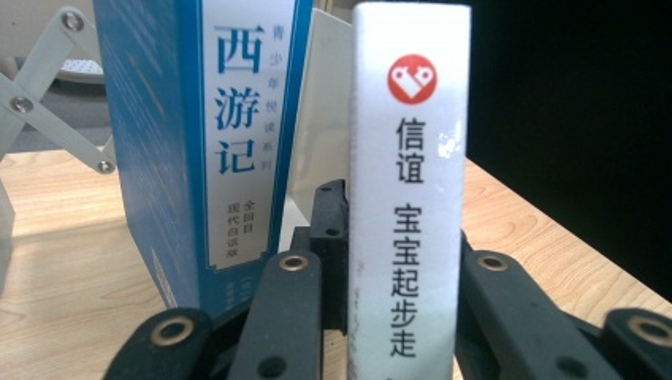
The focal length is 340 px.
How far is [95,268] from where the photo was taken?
233 millimetres

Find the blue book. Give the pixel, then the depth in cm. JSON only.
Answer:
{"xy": [202, 143], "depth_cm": 8.3}

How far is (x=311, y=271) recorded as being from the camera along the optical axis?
7.0cm

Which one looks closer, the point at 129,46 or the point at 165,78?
the point at 165,78

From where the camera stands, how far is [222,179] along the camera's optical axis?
9.1 cm

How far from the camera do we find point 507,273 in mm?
70

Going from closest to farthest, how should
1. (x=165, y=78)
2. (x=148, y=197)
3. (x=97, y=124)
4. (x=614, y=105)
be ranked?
(x=165, y=78), (x=148, y=197), (x=614, y=105), (x=97, y=124)

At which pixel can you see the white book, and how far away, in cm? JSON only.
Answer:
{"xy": [408, 190], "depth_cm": 6.1}

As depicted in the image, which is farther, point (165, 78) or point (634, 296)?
point (634, 296)

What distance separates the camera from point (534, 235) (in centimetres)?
37.6

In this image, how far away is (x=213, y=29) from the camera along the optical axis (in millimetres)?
69

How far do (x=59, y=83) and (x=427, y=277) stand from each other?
2.154 m

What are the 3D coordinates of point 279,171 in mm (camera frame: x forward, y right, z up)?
(99, -16, 5)

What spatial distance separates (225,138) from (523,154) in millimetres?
852

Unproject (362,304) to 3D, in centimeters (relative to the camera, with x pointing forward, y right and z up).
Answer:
(6.5, 0.5, -2.2)

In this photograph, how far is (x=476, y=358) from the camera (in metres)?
0.065

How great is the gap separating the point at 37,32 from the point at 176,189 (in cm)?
139.1

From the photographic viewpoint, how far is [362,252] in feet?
0.207

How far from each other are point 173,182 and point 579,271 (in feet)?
1.272
